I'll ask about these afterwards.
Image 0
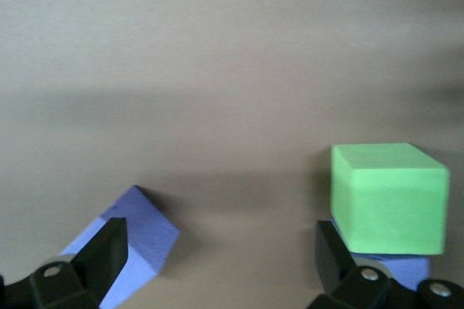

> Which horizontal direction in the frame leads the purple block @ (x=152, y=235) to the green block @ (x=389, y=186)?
right
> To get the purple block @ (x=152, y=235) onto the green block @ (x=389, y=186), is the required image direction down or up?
up
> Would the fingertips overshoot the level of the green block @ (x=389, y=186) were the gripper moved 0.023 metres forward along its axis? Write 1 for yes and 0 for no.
0
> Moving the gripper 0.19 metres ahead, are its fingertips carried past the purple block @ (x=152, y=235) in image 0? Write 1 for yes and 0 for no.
1
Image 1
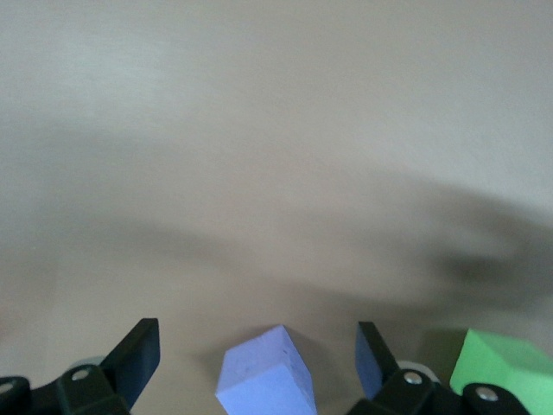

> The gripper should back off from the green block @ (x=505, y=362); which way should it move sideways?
left
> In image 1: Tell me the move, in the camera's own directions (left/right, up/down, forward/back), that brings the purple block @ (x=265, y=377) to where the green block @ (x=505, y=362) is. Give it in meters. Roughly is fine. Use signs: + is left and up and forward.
[-0.19, +0.01, +0.01]
